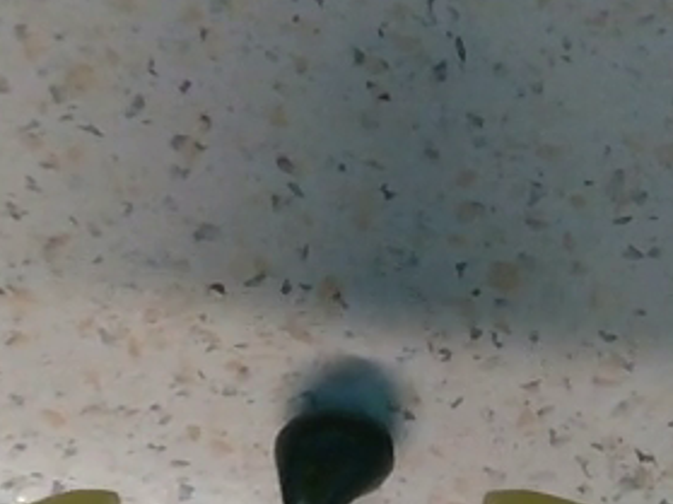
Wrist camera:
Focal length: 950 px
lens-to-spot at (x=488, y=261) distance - 13 cm
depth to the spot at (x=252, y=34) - 13 cm
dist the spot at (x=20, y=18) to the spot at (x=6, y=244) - 3 cm
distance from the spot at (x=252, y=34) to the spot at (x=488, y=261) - 5 cm
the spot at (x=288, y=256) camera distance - 13 cm
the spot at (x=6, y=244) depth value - 14 cm
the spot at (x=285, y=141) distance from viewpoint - 13 cm
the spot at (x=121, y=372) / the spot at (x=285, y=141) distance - 4 cm
